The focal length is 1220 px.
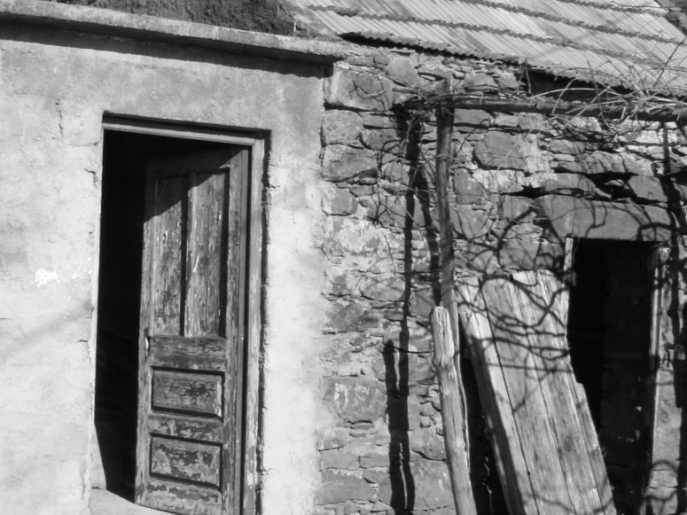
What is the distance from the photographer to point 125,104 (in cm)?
585

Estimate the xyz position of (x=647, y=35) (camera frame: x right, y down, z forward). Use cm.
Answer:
(216, -158, 889)

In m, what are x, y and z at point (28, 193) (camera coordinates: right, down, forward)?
(-1.45, -0.29, 5.55)

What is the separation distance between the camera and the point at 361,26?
6.69 m

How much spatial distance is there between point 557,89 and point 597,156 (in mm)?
623

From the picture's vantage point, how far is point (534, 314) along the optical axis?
283 inches

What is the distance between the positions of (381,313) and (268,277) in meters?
0.73

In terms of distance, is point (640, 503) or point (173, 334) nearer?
point (173, 334)

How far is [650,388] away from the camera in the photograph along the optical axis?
8.04 metres

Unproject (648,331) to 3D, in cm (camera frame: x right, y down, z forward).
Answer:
(195, 48, 806)

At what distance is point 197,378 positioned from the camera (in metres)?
6.60

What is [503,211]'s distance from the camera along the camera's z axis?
7140mm

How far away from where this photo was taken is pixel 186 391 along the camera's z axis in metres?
6.67

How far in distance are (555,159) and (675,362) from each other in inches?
66.4

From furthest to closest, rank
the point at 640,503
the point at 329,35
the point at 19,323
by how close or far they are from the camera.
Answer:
the point at 640,503
the point at 329,35
the point at 19,323

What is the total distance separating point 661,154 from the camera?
8.06m

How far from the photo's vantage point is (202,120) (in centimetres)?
615

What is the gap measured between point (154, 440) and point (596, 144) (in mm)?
3166

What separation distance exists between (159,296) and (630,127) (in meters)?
3.04

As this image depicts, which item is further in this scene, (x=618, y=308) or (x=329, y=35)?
(x=618, y=308)

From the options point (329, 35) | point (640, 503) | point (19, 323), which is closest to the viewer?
point (19, 323)

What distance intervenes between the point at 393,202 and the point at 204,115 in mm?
1203

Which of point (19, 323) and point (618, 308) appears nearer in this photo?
point (19, 323)
